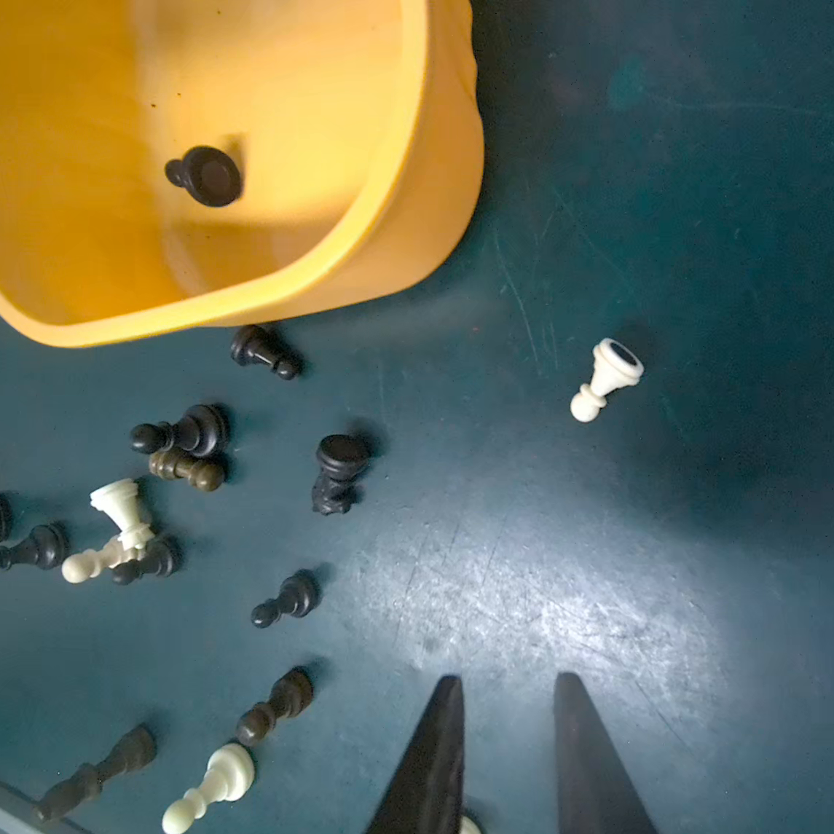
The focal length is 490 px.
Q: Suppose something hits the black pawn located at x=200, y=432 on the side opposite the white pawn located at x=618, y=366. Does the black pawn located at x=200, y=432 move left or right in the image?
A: Right
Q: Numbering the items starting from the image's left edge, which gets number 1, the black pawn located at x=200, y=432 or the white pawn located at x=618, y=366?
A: The black pawn
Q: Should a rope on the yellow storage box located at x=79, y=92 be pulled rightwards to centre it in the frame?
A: Yes
